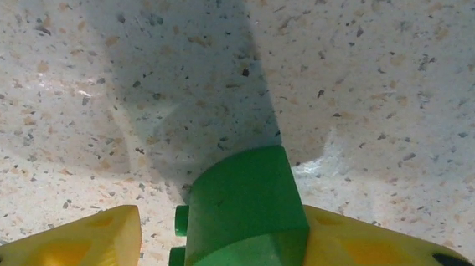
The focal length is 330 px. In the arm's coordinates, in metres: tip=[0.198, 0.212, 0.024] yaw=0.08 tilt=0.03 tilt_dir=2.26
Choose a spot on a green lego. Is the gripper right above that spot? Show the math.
Green lego: pixel (245, 227)
Going straight down, the gripper lands at: (213, 222)
Error right in the picture: about 0.008 m
Error up in the picture: about 0.010 m
Picture right, in the arm's axes = (cos(yaw), sin(yaw)) = (cos(0.08), sin(0.08)) = (0.997, 0.080)
Picture up, in the arm's axes = (-sin(yaw), cos(yaw)) = (-0.080, 0.997)
Move = error right * picture right + error up * picture up = 0.008 * (0.997, 0.080) + 0.010 * (-0.080, 0.997) = (0.007, 0.011) m
New position = tip + move = (0.198, 0.212) + (0.007, 0.011) = (0.205, 0.223) m
Length of the move = sqrt(0.007^2 + 0.011^2) = 0.013 m
Lined up (within 0.02 m)? 0.013 < 0.02, so yes
